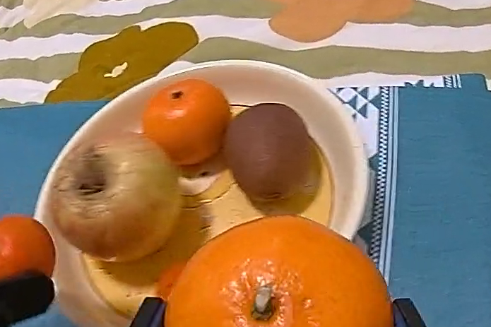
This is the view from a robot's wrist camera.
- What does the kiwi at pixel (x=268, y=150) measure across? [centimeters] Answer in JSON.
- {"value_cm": 4.8}
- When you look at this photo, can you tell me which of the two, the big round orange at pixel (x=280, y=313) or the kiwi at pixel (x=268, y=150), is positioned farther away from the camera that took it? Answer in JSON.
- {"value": "kiwi"}
